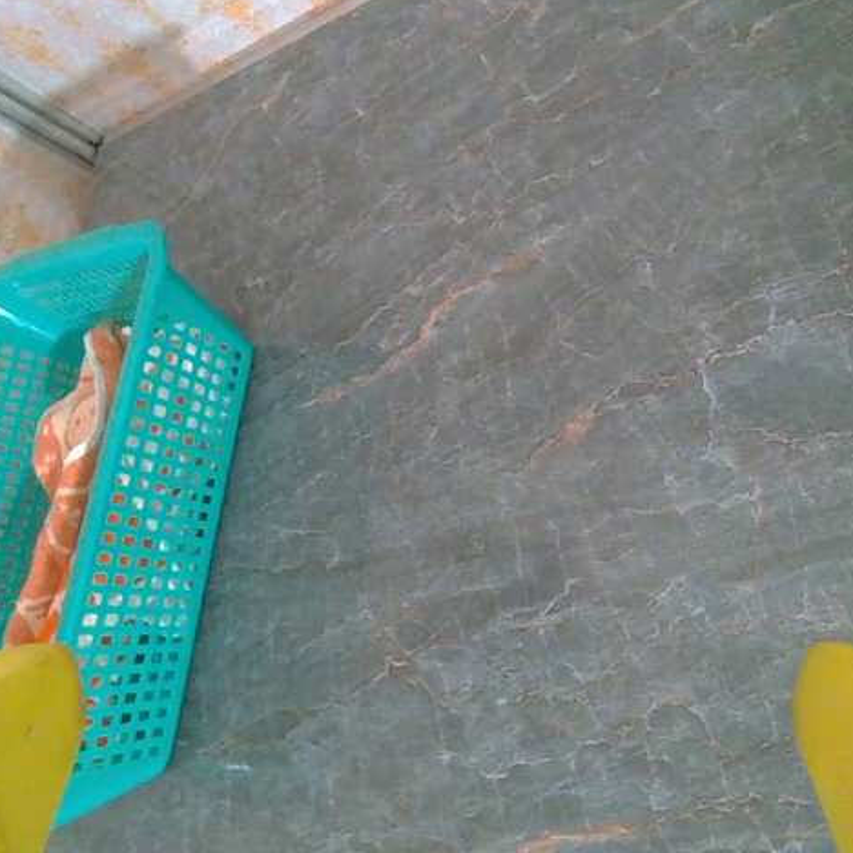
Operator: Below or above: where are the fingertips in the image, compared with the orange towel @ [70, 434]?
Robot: The fingertips appear below the orange towel @ [70, 434] in the image.
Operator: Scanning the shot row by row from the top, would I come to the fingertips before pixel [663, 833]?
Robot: Yes.
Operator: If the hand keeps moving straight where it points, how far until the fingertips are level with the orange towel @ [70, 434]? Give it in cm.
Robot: 32.9 cm.
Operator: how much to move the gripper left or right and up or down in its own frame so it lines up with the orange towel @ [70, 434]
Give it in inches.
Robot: Shift 9.2 in to the left and 5.5 in down.
